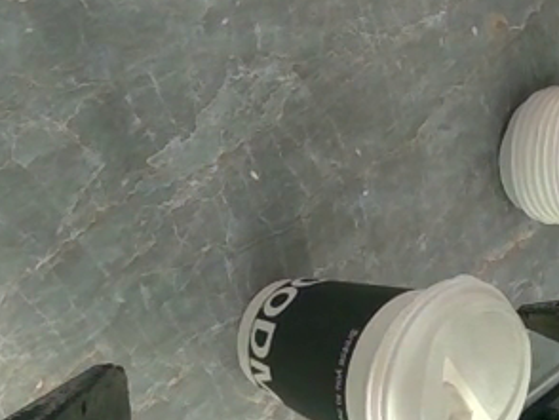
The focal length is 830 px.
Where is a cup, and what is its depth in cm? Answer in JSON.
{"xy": [396, 362], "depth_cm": 33.3}
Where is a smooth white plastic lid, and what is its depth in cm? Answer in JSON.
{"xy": [436, 390], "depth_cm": 33.2}
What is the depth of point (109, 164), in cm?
35.5
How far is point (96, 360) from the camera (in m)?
0.366
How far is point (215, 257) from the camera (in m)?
0.403
